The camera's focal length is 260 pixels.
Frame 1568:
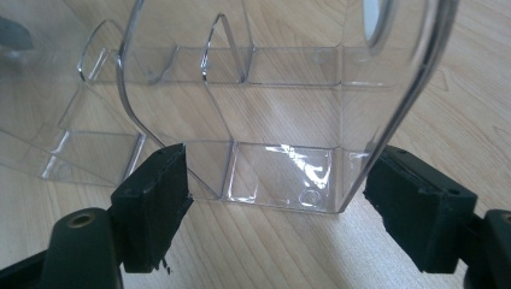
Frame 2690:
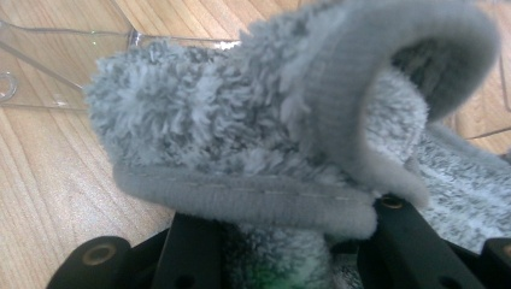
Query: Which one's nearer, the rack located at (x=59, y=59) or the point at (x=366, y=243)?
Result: the point at (x=366, y=243)
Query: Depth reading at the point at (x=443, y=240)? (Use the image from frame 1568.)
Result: 66 mm
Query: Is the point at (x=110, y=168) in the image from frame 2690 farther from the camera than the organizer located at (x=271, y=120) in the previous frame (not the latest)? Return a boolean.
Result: false
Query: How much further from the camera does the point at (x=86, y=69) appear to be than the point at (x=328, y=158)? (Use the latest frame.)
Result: 66 mm
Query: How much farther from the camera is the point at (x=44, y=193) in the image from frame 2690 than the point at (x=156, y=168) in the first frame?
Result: 38 mm
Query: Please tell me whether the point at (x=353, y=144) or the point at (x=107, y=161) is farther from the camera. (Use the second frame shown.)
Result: the point at (x=107, y=161)
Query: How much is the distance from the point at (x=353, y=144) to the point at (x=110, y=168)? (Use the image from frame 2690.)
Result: 106 mm
